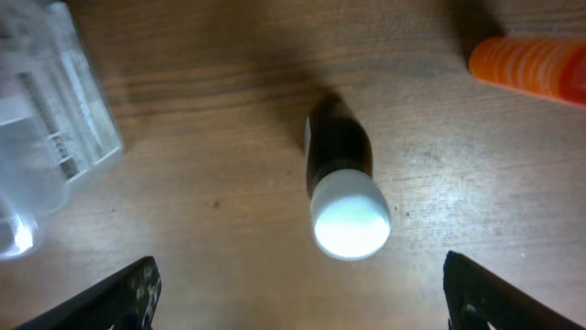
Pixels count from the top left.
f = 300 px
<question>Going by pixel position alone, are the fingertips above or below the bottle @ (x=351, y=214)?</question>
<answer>below</answer>
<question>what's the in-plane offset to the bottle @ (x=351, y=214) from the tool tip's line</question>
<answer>right by 0.9 inches / up by 0.4 inches</answer>
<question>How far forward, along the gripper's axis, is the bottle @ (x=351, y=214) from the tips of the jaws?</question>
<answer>0.7 inches</answer>
